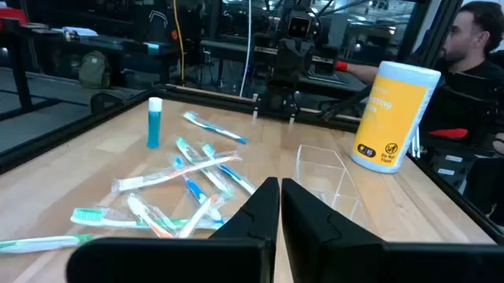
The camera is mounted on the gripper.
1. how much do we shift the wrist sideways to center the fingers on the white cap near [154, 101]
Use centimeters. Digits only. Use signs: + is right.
-18.8
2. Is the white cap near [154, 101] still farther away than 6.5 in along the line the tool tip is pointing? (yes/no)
yes
